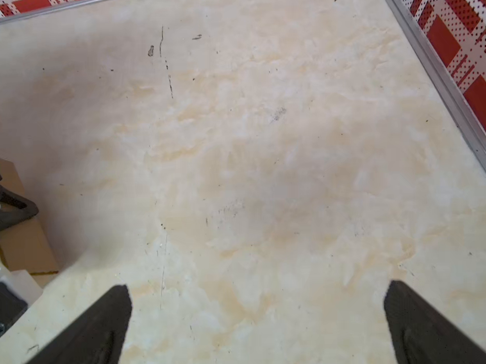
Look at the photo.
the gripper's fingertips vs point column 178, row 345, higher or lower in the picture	Higher.
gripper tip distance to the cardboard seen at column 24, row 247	0.28 m.
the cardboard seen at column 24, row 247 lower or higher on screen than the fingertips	Higher.
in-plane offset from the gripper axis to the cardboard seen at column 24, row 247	0.22 m to the left, 0.11 m down.
